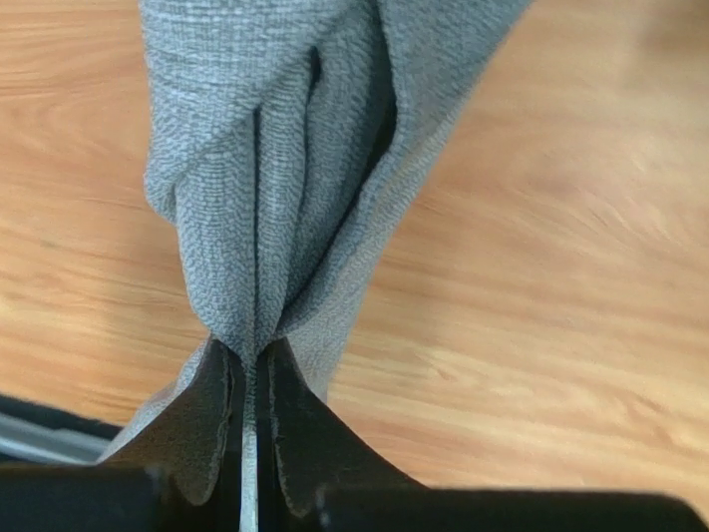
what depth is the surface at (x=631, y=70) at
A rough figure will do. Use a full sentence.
The surface at (x=631, y=70) is at a depth of 21 cm.
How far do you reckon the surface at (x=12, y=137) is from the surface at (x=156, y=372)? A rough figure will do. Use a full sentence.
The 3D distance between the surface at (x=12, y=137) and the surface at (x=156, y=372) comes to 13 cm.
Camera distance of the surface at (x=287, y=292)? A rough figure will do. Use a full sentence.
Along the camera's viewing axis, the surface at (x=287, y=292) is 13 cm out.
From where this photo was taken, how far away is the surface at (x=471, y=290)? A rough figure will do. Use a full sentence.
From the lens, the surface at (x=471, y=290) is about 26 cm away.
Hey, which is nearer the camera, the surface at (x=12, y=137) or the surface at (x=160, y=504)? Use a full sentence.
From the camera's viewpoint, the closer of the surface at (x=12, y=137) and the surface at (x=160, y=504) is the surface at (x=160, y=504).
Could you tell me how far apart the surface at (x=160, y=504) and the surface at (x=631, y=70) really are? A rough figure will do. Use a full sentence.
The segment joining the surface at (x=160, y=504) and the surface at (x=631, y=70) has a length of 21 cm.
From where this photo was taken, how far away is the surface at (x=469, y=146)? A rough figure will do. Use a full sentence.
Measured from the camera, the surface at (x=469, y=146) is 23 cm away.
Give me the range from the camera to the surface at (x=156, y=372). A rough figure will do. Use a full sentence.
The distance from the camera to the surface at (x=156, y=372) comes out to 31 cm.
